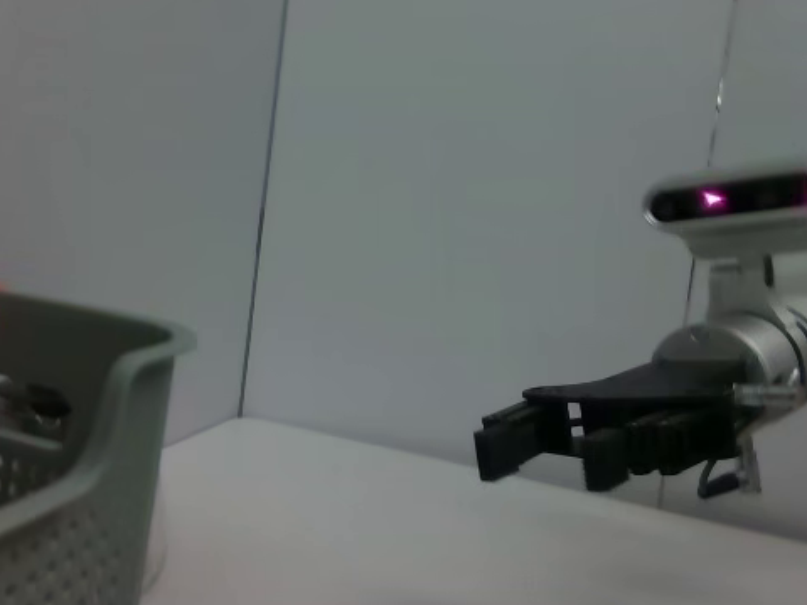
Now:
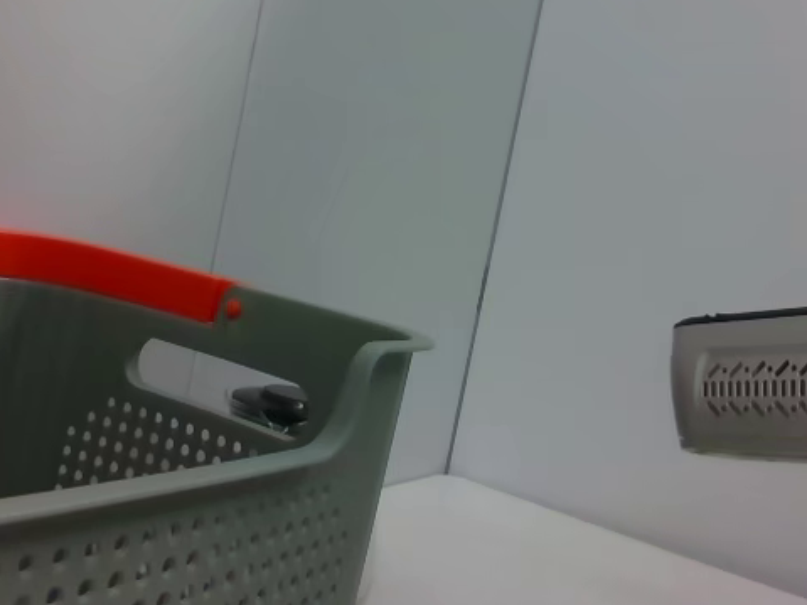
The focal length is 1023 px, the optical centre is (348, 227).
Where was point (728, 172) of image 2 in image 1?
[483, 98]
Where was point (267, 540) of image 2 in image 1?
[27, 585]
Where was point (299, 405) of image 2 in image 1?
[66, 396]
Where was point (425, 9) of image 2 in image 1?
out of view
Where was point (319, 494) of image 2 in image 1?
[83, 523]
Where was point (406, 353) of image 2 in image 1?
[168, 359]
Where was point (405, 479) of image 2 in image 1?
[196, 430]
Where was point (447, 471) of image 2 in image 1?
[240, 413]
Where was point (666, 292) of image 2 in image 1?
[434, 218]
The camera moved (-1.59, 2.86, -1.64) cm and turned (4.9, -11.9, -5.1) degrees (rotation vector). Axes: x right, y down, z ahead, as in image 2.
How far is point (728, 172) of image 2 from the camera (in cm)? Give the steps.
Same point in image 1: (483, 98)
Lens distortion: small
Without the rotation = (483, 98) rotated by (-4.9, 11.9, 5.1) degrees = (714, 205)
Parallax in y = 205 − 172 = 33 px
Pixels from centre = 205 − 227 = -22 px
Depth = (focal length × move down − pixels from centre × move ahead) / parallax = (1023 × 2.86 − (-22) × (-1.64)) / 33 = (2925.78 − 36.08) / 33 = 2889.7 / 33 = 87.6 cm
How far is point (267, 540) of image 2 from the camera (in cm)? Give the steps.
Same point in image 1: (27, 585)
Lens distortion: small
Without the rotation = (27, 585) rotated by (-4.9, 11.9, 5.1) degrees = (209, 647)
Parallax in y = 647 − 540 = 107 px
Pixels from centre = 647 − 227 = 420 px
Depth = (focal length × move down − pixels from centre × move ahead) / parallax = (1023 × 2.86 − 420 × (-1.64)) / 107 = (2925.78 − (-688.8)) / 107 = 3614.58 / 107 = 33.8 cm
